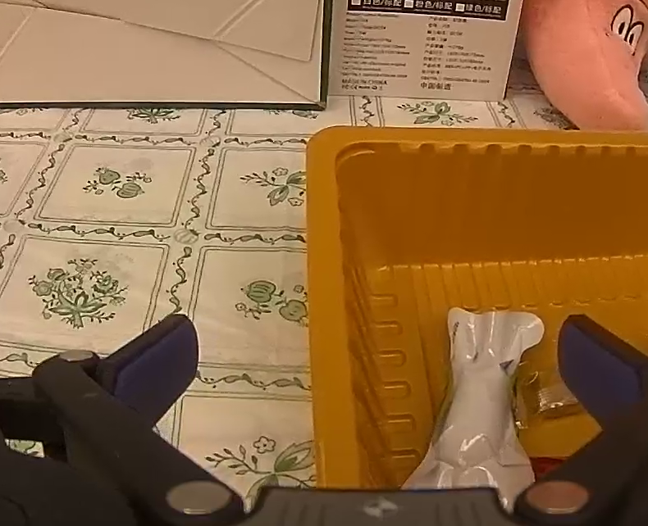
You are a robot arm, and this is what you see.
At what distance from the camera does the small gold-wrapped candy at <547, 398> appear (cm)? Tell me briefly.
The small gold-wrapped candy at <547, 398> sits about 24.2 centimetres away.
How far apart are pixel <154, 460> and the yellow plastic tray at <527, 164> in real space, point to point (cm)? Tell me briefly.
Around 24.2 centimetres.
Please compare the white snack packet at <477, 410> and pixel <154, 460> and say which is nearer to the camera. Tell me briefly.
Pixel <154, 460>, it seems.
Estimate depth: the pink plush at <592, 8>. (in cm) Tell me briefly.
The camera is 38.0 centimetres from the pink plush at <592, 8>.
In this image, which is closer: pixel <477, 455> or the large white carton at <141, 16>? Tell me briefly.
I'd say pixel <477, 455>.
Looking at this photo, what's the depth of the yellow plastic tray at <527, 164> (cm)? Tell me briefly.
It's roughly 27.3 centimetres from the lens.
